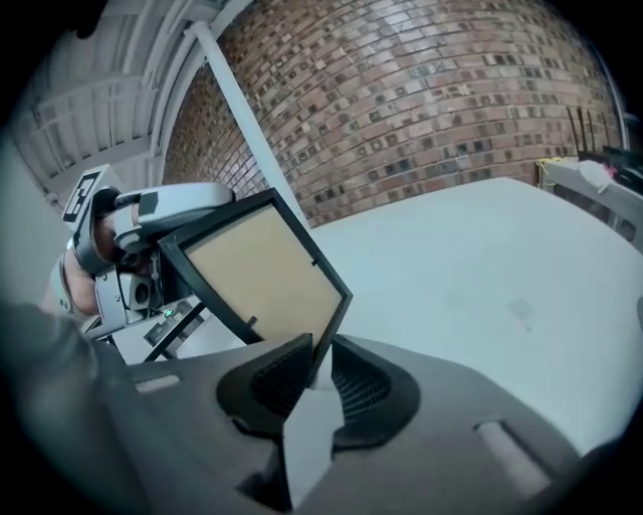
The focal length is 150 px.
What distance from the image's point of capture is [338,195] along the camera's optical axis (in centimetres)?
76.6

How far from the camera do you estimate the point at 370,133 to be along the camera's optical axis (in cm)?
53.6

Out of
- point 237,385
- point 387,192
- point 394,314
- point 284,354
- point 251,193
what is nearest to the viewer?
point 237,385

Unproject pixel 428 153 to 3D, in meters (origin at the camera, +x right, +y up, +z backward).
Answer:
(0.446, 0.437, -0.484)

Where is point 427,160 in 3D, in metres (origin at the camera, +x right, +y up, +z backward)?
(0.447, 0.412, -0.502)

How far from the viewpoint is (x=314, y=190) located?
800 mm

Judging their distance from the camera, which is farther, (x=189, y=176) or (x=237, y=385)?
(x=189, y=176)

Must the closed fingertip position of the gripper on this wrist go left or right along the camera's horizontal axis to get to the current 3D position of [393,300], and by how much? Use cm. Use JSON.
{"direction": "right", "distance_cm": 9.1}

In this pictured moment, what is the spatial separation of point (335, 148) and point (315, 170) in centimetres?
15.2

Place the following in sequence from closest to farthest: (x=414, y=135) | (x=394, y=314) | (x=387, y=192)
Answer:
(x=394, y=314)
(x=414, y=135)
(x=387, y=192)

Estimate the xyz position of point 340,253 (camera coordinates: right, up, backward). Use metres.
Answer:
(0.039, 0.008, -0.324)

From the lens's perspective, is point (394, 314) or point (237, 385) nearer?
point (237, 385)

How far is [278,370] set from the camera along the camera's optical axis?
0.221ft

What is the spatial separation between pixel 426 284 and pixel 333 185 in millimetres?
717

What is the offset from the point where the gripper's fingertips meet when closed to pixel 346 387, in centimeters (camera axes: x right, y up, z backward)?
(2.4, -3.9, 2.0)

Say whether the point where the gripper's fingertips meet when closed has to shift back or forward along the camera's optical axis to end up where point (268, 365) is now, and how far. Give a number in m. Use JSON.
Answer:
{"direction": "back", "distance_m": 0.044}

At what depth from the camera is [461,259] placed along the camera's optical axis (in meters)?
0.157

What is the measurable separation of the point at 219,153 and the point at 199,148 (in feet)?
1.062

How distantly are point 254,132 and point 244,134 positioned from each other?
6.0 centimetres

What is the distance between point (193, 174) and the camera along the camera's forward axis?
1.128 metres

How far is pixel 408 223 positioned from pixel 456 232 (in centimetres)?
11.1

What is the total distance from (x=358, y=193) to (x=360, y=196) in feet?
0.060

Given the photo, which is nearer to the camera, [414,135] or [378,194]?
[414,135]

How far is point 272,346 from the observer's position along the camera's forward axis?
0.083 meters

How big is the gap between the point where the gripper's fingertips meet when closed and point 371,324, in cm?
8.0

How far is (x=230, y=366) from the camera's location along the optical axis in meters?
0.054

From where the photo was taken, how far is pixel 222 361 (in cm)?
5.6
